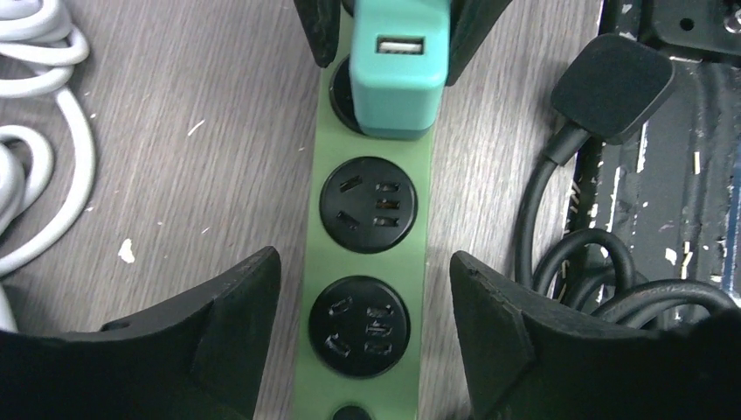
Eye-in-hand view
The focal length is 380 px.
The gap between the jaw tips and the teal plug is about 8 centimetres.
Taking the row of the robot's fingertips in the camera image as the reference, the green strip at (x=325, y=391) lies below it.
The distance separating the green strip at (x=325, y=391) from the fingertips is 5 centimetres.
